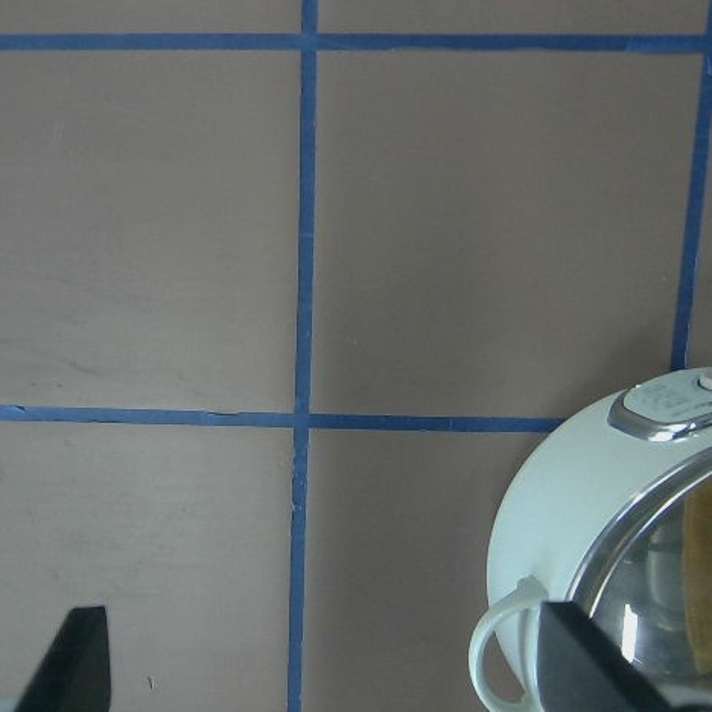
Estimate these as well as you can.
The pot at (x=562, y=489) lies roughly 25.8 cm from the fingertips.
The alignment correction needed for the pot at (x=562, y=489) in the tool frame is 14.6 cm right and 2.9 cm down.
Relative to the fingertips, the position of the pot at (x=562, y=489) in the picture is higher.
